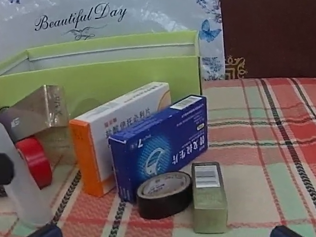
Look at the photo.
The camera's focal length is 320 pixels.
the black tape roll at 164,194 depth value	23cm
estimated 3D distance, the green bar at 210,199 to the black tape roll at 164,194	4cm
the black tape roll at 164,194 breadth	4cm
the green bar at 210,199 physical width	2cm
